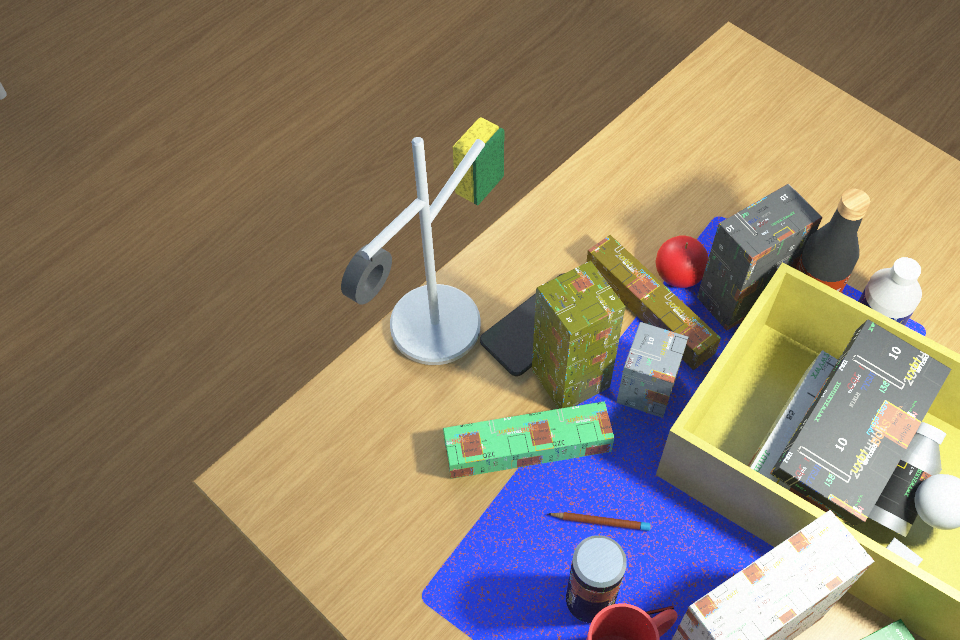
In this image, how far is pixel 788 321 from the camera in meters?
1.310

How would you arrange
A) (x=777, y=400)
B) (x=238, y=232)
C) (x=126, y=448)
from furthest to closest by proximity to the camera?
(x=238, y=232)
(x=126, y=448)
(x=777, y=400)

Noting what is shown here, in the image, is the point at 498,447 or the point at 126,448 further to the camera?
the point at 126,448

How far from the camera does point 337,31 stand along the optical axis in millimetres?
2524

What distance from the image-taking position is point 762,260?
122.9 centimetres

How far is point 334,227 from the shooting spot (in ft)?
7.326

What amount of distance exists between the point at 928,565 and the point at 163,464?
1.322 meters

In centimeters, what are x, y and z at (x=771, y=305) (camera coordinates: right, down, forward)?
(34.9, -1.7, 129.4)

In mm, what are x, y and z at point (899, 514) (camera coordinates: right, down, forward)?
(448, 208, 1154)

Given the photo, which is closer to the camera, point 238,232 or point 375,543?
point 375,543

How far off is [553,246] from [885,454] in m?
0.499

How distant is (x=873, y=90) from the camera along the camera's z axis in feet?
7.890

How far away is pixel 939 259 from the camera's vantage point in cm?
139.4

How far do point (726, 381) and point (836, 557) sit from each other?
338 millimetres

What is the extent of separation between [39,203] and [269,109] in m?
0.527

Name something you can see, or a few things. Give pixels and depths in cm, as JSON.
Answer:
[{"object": "box", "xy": [651, 369], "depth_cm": 121.4}]

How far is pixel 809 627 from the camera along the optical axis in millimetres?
1149

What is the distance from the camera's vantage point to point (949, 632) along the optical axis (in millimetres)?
1102
